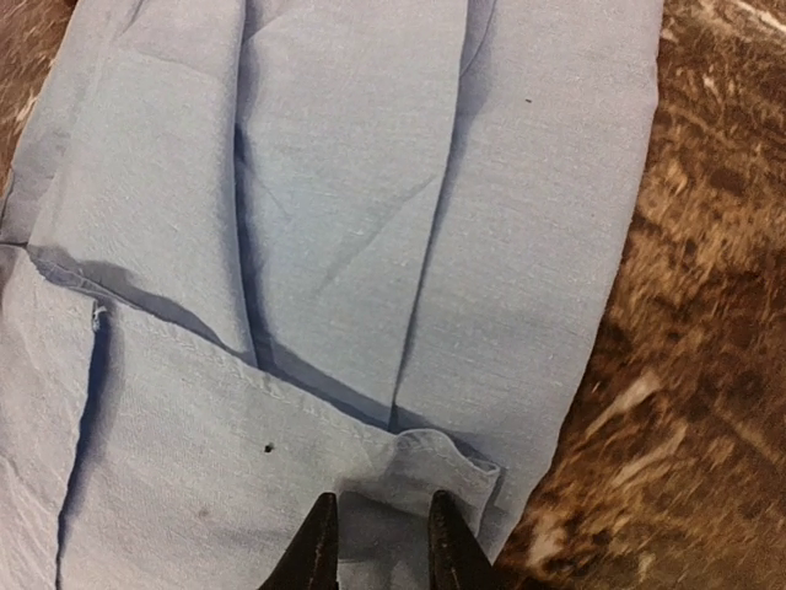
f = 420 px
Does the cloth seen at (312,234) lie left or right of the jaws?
left

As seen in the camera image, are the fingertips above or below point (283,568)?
above

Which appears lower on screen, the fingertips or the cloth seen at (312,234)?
the fingertips

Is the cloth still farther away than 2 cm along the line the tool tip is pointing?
yes

